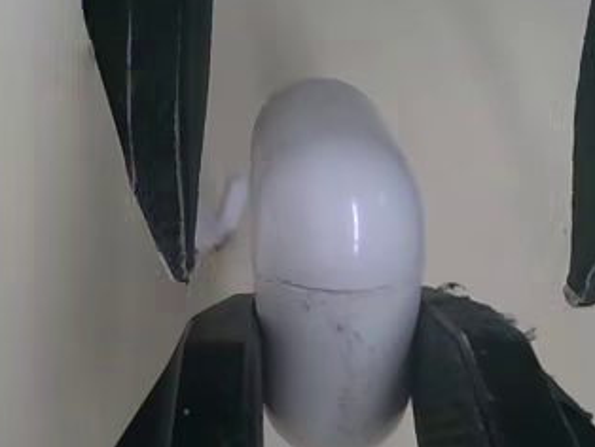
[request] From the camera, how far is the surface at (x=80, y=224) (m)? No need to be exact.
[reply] 0.21m
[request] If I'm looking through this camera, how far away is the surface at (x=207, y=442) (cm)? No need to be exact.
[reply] 7cm
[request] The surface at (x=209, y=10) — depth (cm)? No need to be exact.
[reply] 10cm
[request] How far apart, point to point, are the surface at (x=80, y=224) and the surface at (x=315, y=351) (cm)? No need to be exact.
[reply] 15cm
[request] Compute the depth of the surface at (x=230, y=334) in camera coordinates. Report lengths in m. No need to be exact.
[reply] 0.08m
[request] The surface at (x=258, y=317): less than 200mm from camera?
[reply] yes
